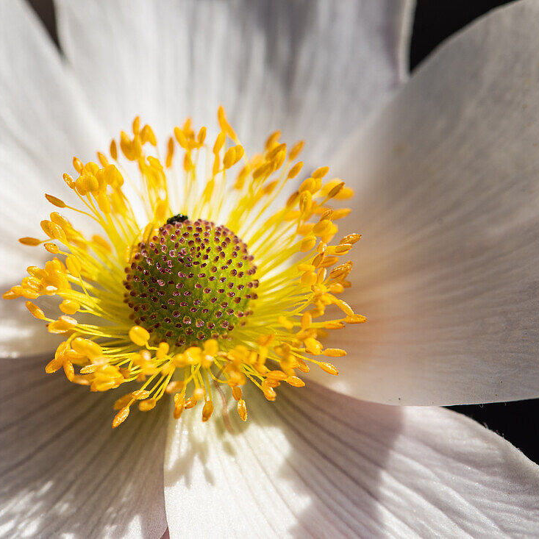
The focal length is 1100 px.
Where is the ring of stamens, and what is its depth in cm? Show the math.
Position in the image: (158, 243)
Edges: (5, 297), (359, 236)
Size in the image = sqrt((359 - 5)^2 + (297 - 236)^2) = 359 px
Actual size: about 2.1 cm
Depth = focal length * actual size / size in the image = 1100 * 2.1 / 359 = 6.4 cm
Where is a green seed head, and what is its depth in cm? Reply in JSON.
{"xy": [191, 282], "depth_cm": 6.3}
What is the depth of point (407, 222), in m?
0.067
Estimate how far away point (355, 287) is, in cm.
6.8
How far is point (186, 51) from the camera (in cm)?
7.3
